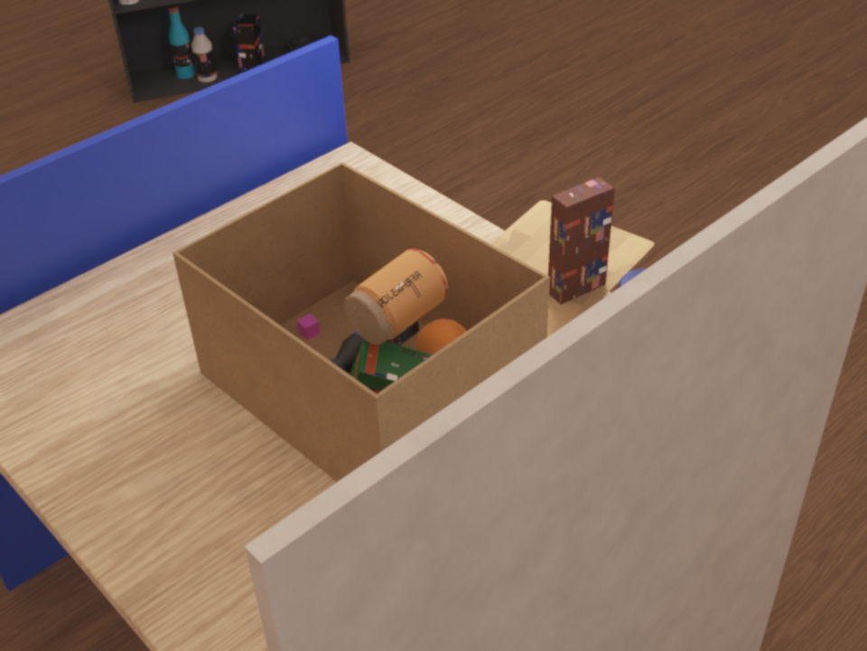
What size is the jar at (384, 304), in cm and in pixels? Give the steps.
True span ≈ 13.3 cm
Edge pixels: (355, 327), (438, 265)
Span in pixels = √((438 − 355)² + (327 − 265)²) = 104 px
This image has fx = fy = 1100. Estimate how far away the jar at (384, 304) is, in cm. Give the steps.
Distance = focal length × true span ÷ span in pixels = 1100 × 13.3 ÷ 104 = 140.7 cm
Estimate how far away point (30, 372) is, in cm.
161.0
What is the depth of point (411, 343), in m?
1.630
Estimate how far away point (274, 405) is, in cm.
145.9
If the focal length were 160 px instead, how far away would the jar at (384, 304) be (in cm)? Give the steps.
Distance = focal length × true span ÷ span in pixels = 160 × 13.3 ÷ 104 = 20.5 cm
